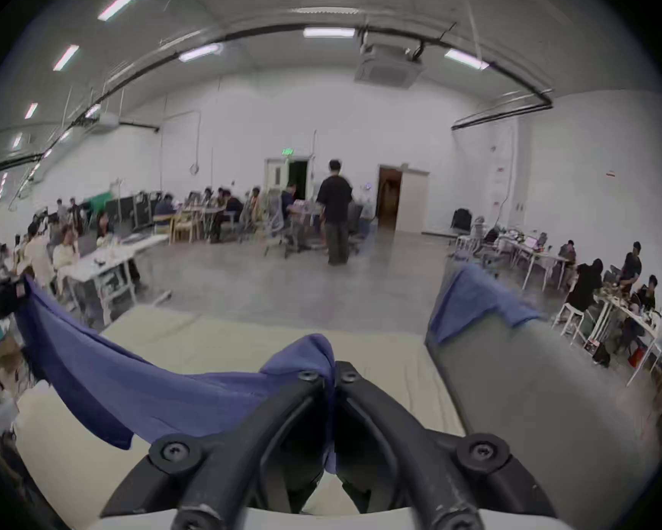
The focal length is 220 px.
Prompt: Distance of the spot at [338, 205] relative to the spot at [172, 209]? Give it in metres. Roughly is fine. Digits only.
Response: 4.0

Prompt: Is the spot at [392, 188] less than 10 m from the camera?
Response: yes

Prompt: Depth estimate for the spot at [153, 262], please. Give it in metres. Roughly is fine. Digits only.
Response: 3.2

Prompt: From the camera's point of view, is the spot at [338, 205] or the spot at [491, 157] farther away?
Response: spot at [491, 157]

Prompt: Looking at this photo, what's the depth of the spot at [449, 107]? Give it in metres. Roughly is fine. Digits only.
Response: 5.2

Prompt: How far away does the spot at [230, 108] sit from the point where this was shot? Give it in metres. Roughly is fine. Digits only.
Response: 5.5

